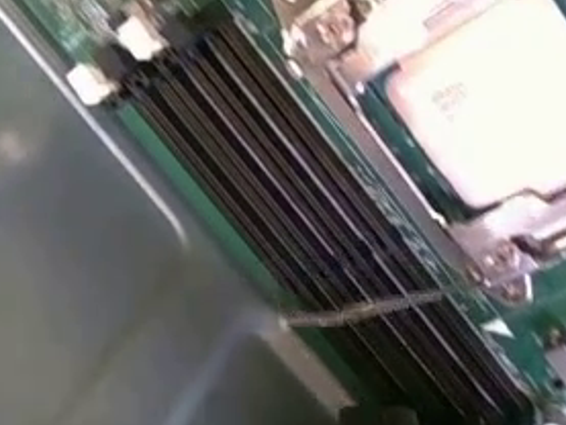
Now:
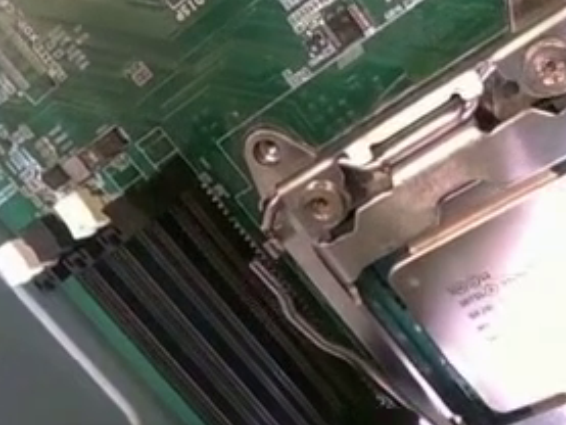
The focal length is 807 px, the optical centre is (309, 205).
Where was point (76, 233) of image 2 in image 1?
[136, 55]
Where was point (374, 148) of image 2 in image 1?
out of view
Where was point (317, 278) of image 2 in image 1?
[327, 95]
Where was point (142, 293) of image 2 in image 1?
[187, 117]
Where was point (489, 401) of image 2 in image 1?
[464, 197]
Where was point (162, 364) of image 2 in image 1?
[203, 181]
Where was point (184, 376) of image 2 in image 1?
[221, 191]
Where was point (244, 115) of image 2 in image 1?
out of view
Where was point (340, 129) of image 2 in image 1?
out of view
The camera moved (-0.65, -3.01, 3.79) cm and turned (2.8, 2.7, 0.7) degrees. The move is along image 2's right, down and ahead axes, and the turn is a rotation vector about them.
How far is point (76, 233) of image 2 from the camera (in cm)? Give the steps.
Match in image 1: (136, 55)
Lens distortion: small
With the camera's turn undone = (136, 55) rotated by (-2.8, -2.7, -0.7) degrees = (96, 96)
Disparity in y = 96 - 233 = -137 px
Pixels from centre = 96 - 205 = -109 px
Depth = (focal length × move down - pixels from centre × move ahead) / disparity = (807 × (-3.01) - (-109) × 3.79) / (-137) = (-2429.07 - (-413.11)) / (-137) = -2015.96 / (-137) = 14.7 cm
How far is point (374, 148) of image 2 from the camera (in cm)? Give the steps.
Match in image 1: out of view, so can't triangulate
Depth ≈ 13.6 cm
